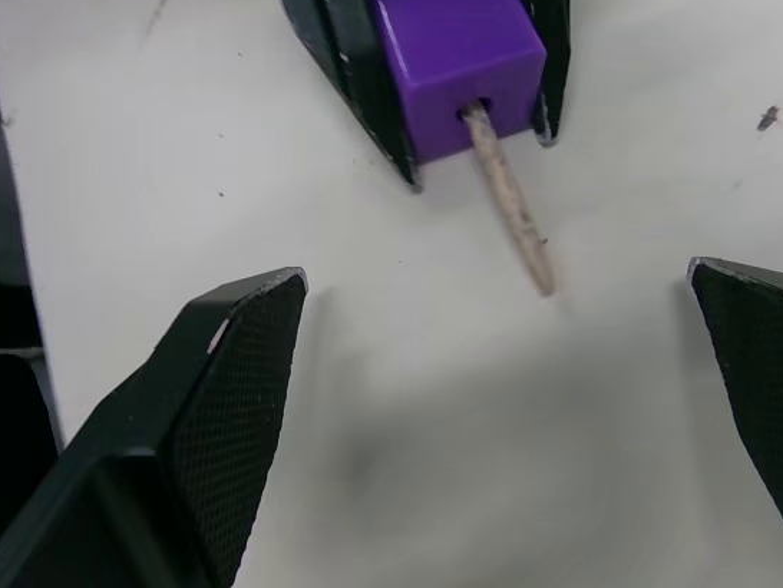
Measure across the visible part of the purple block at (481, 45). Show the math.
Physical size ≈ 2.8 cm
Edges: (393, 70), (535, 30)
Size in pixels = √((535 − 393)² + (70 − 30)²) = 148 px
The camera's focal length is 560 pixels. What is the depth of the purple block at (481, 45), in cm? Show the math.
Distance = focal length × physical size ÷ size in pixels = 560 × 2.8 ÷ 148 = 10.6 cm
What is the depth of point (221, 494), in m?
0.068
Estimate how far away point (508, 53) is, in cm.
10.6
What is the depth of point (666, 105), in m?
0.130
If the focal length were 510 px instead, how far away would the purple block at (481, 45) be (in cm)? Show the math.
Distance = focal length × physical size ÷ size in pixels = 510 × 2.8 ÷ 148 = 9.6 cm
